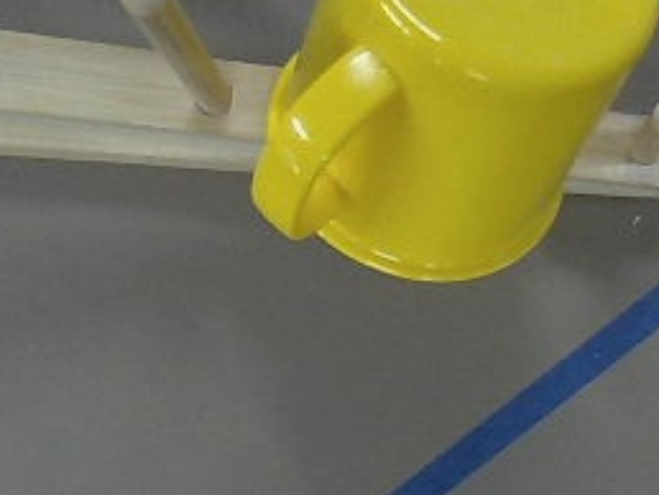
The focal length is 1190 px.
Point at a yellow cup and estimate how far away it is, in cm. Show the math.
Pixel: (486, 14)
Opposite edges: (318, 1), (598, 115)
Apparent size = sqrt((598 - 318)^2 + (115 - 1)^2) = 302 px
Physical size ≈ 6.2 cm
Depth = focal length * physical size / apparent size = 1190 * 6.2 / 302 = 24.4 cm
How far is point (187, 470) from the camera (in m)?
0.345
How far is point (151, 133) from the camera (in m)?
0.298
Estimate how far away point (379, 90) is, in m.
0.233
